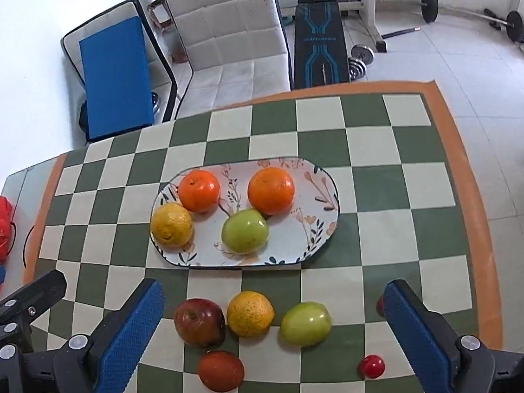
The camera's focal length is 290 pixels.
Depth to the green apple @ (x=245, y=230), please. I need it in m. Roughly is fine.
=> 0.34
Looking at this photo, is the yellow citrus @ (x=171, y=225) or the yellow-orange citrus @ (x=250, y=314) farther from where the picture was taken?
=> yellow citrus
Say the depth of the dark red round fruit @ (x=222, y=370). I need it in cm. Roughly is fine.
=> 28
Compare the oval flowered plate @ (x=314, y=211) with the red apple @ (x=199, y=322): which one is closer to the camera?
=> red apple
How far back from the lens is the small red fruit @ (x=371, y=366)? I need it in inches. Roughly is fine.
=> 11
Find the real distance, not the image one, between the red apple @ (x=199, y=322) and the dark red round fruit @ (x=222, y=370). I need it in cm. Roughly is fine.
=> 6
